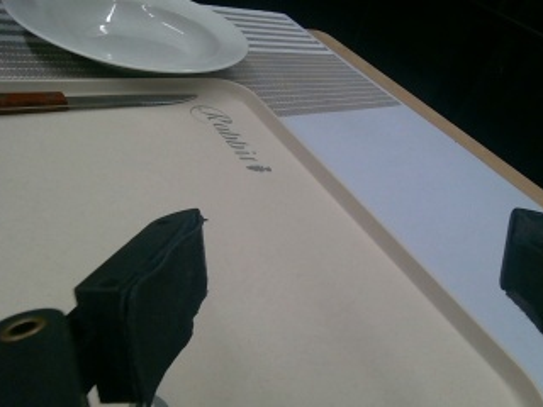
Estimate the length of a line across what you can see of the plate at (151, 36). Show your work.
Real size ≈ 19.0 cm
Edges: (41, 37), (245, 37)
Apparent size = 245 - 41 = 204 px
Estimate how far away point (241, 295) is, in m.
0.204
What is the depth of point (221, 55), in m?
0.374
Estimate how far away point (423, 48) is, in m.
1.549
